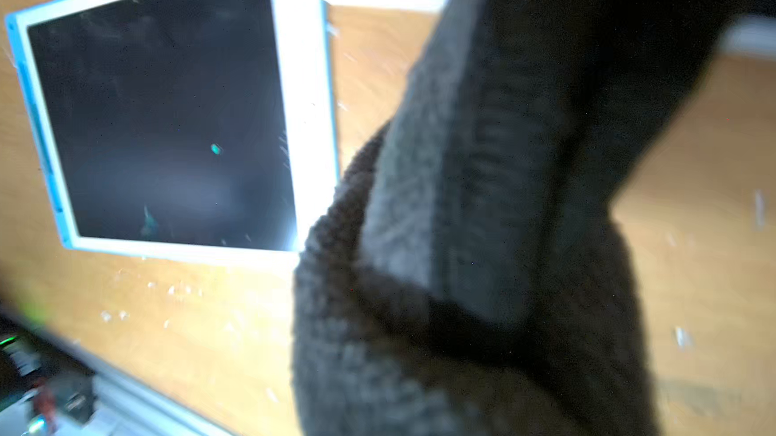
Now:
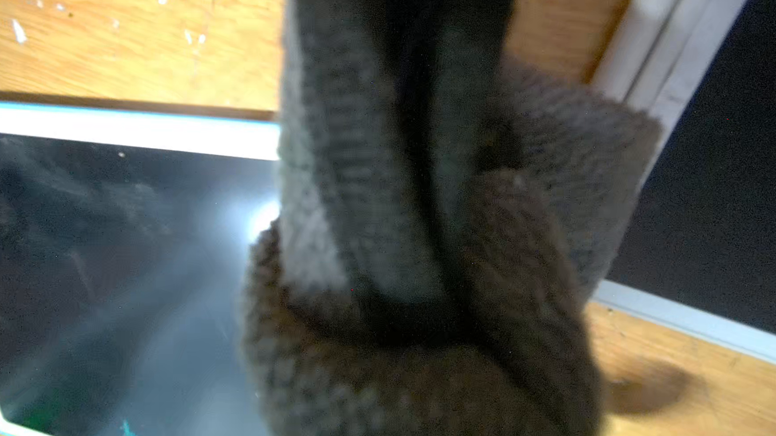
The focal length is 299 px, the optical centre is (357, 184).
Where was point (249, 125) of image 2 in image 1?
out of view
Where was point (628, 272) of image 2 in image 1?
out of view
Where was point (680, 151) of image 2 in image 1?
out of view
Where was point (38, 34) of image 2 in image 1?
out of view
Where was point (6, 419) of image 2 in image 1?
[76, 230]
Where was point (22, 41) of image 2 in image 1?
out of view
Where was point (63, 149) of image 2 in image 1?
[111, 4]
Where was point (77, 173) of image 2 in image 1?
[117, 17]
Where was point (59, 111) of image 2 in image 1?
out of view
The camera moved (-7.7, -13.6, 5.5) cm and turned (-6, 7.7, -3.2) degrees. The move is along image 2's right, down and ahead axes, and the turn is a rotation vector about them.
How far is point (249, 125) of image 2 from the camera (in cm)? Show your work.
In image 1: out of view, so can't triangulate
Depth by eye ~ 9.8 cm
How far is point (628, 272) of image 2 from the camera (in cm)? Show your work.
In image 1: out of view, so can't triangulate
Depth by eye ~ 8.6 cm
